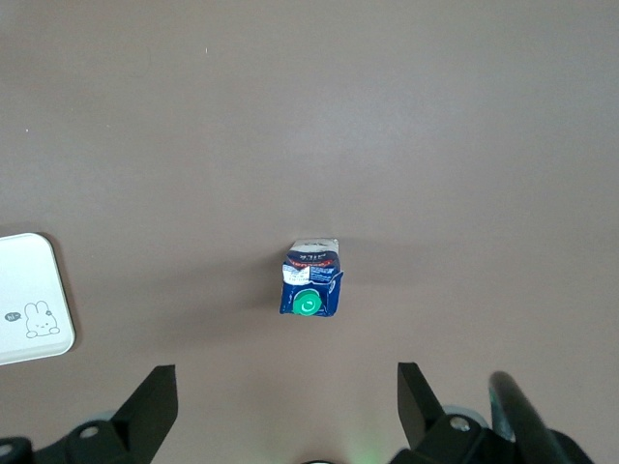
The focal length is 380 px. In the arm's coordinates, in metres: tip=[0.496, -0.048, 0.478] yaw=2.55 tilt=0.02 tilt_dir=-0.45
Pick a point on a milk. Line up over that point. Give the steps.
Milk: pixel (309, 278)
Where the gripper would land: (307, 235)
Offset right in the image ≈ 0.007 m
Offset up in the image ≈ -0.028 m
Image right, in the arm's axes = (cos(yaw), sin(yaw)) = (cos(2.55), sin(2.55)) = (-0.830, 0.558)
Image up, in the arm's axes = (-sin(yaw), cos(yaw)) = (-0.558, -0.830)
Move = offset right × image right + offset up × image up = 0.007 × (-0.830, 0.558) + (-0.028) × (-0.558, -0.830) = (0.010, 0.027) m
New position = tip + move = (0.496, -0.048) + (0.010, 0.027) = (0.506, -0.021) m
Distance to move = √(0.010² + 0.027²) = 0.029 m
Lined up to begin with (within 0.02 m)? 0.029 ≥ 0.02, so no
